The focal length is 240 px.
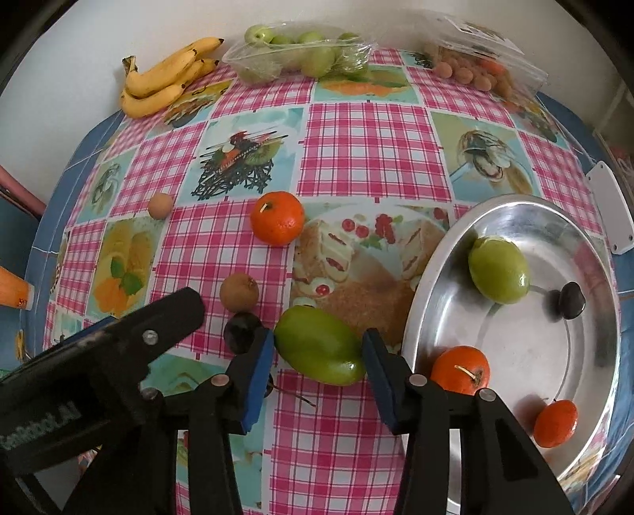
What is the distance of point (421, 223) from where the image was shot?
0.165m

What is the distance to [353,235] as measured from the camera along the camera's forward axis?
169mm

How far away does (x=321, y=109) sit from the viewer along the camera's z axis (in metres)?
0.214

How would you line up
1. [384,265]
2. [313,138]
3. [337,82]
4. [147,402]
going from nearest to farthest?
1. [147,402]
2. [384,265]
3. [313,138]
4. [337,82]

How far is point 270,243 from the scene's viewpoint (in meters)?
0.161

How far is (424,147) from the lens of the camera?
0.605 feet

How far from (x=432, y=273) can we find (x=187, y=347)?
0.176 m

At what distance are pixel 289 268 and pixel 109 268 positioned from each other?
0.213 meters

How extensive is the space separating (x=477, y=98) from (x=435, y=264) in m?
0.273

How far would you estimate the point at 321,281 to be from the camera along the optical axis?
16.3cm

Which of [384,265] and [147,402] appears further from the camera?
[384,265]

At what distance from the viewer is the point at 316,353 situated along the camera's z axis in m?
0.116

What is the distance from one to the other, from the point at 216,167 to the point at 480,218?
0.230m

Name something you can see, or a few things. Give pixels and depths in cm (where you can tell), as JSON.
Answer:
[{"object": "dark plum", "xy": [572, 295]}, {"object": "long green fruit", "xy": [321, 352], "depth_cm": 11.6}, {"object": "metal plate", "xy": [534, 356]}]

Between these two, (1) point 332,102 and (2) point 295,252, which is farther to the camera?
(1) point 332,102

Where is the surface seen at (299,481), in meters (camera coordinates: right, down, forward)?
(-0.011, 0.144, 0.121)

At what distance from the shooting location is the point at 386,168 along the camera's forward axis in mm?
184

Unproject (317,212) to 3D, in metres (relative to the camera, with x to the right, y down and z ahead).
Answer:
(0.001, -0.044, 0.178)
